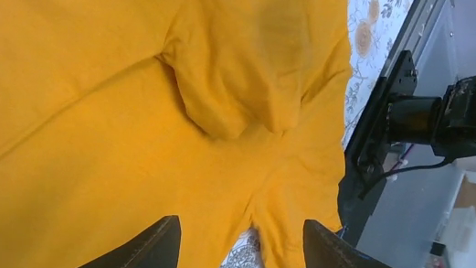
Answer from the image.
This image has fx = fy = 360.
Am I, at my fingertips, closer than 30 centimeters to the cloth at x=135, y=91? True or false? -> true
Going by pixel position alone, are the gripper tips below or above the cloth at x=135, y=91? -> below
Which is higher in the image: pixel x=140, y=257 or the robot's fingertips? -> the robot's fingertips
